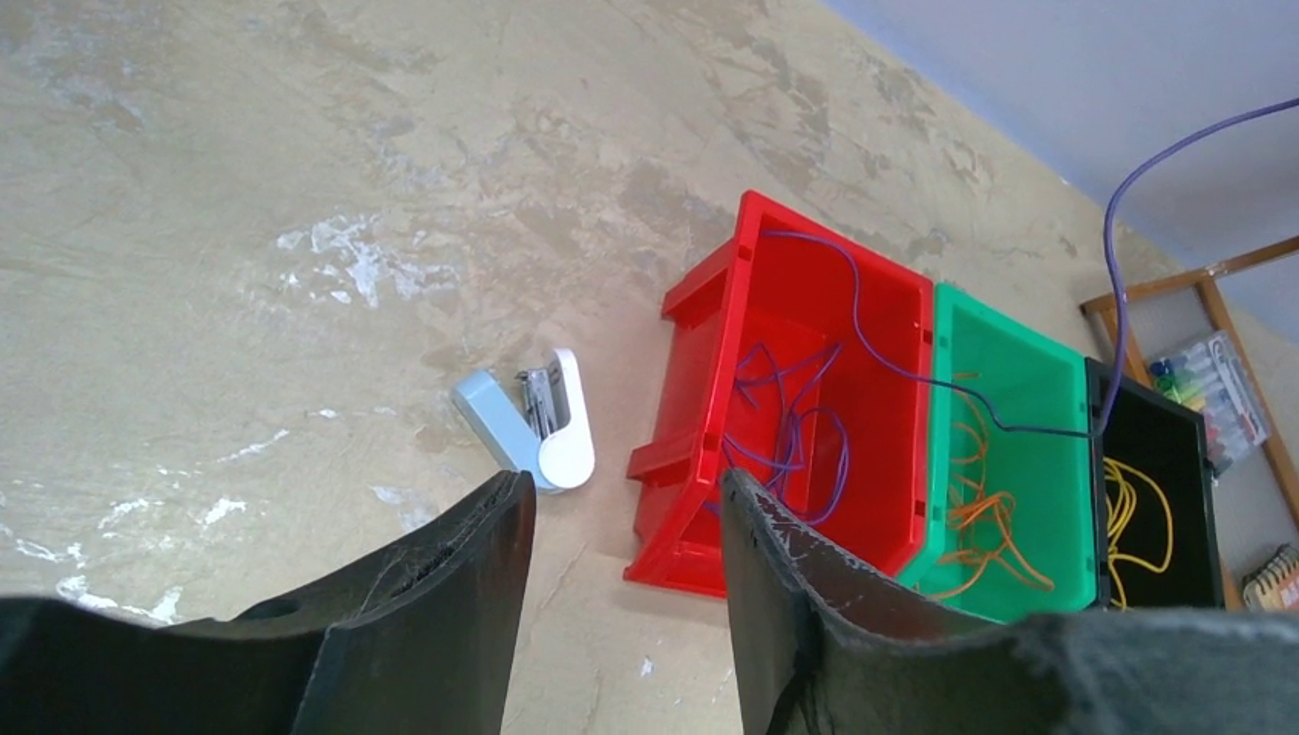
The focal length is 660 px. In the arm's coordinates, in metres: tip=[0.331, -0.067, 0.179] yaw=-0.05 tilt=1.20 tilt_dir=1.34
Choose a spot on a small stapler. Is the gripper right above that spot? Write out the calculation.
Small stapler: pixel (533, 437)
Spot straight below the gripper: (473, 540)
Error right in the image: about 0.017 m
Error up in the image: about 0.043 m
Image right, in the arm's axes = (cos(yaw), sin(yaw)) = (cos(-0.05), sin(-0.05)) = (0.999, -0.050)
Image up, in the arm's axes = (-sin(yaw), cos(yaw)) = (0.050, 0.999)
Move = error right * image right + error up * image up = 0.017 * (0.999, -0.050) + 0.043 * (0.050, 0.999) = (0.019, 0.042) m
Goal = tip + move = (0.331, -0.067) + (0.019, 0.042) = (0.350, -0.025) m
Distance to move = sqrt(0.019^2 + 0.042^2) = 0.046 m
Lined up (within 0.02 m)? 0.046 >= 0.02, so no
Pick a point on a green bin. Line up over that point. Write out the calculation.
Green bin: pixel (994, 356)
Spot straight below the gripper: (473, 540)
Error right in the image: about 0.282 m
Error up in the image: about 0.113 m
Image right, in the arm's axes = (cos(yaw), sin(yaw)) = (cos(-0.05), sin(-0.05)) = (0.999, -0.050)
Image up, in the arm's axes = (-sin(yaw), cos(yaw)) = (0.050, 0.999)
Move = error right * image right + error up * image up = 0.282 * (0.999, -0.050) + 0.113 * (0.050, 0.999) = (0.287, 0.099) m
Goal = tip + move = (0.331, -0.067) + (0.287, 0.099) = (0.618, 0.032) m
Distance to move = sqrt(0.287^2 + 0.099^2) = 0.304 m
Lined up before the move (within 0.02 m)? 0.304 >= 0.02, so no
